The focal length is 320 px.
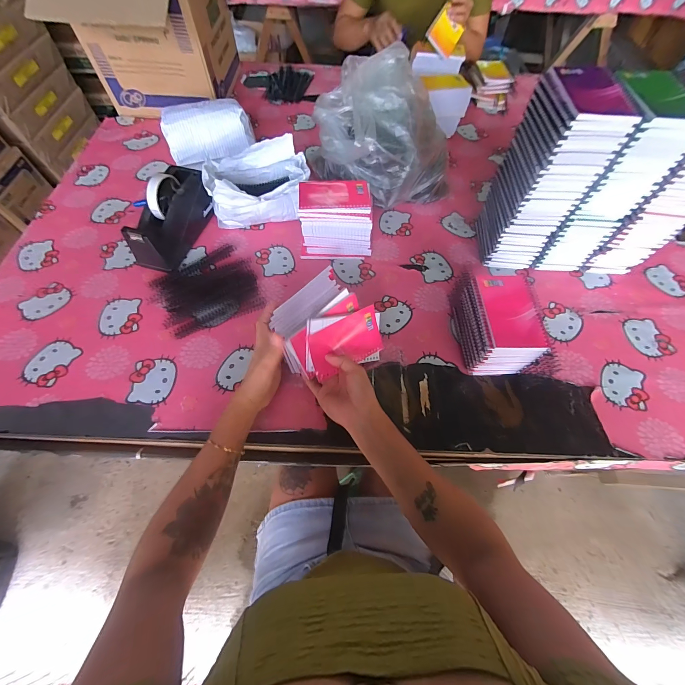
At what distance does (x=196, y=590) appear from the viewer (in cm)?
111.2

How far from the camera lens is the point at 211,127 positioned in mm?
731

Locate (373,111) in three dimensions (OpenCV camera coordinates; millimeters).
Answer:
(59, -436, 596)

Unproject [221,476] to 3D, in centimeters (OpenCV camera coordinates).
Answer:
(-15.6, 17.3, 40.9)

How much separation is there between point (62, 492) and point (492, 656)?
1.67 m

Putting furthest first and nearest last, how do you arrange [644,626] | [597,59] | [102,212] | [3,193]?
[597,59] > [3,193] > [644,626] > [102,212]

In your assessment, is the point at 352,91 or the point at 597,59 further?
the point at 597,59

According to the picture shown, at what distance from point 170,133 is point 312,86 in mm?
521

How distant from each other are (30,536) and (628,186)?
6.602ft

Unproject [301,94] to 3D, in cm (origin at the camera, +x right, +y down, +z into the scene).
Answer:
(-12.3, -75.3, 95.6)

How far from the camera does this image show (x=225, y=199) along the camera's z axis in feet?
1.96

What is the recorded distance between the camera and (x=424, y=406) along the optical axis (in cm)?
50.9

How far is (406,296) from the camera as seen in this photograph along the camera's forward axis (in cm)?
61.2

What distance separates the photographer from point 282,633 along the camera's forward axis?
0.23 meters

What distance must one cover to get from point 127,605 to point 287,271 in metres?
0.53

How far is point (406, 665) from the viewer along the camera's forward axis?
21.0 cm

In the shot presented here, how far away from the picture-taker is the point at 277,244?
0.67 metres

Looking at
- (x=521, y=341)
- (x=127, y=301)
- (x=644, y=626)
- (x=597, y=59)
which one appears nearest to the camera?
(x=521, y=341)

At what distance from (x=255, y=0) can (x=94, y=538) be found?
257.2cm

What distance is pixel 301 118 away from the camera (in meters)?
0.92

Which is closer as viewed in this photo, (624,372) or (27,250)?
(624,372)

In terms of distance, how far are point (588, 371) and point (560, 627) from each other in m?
0.40

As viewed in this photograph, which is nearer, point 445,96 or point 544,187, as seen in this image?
point 544,187
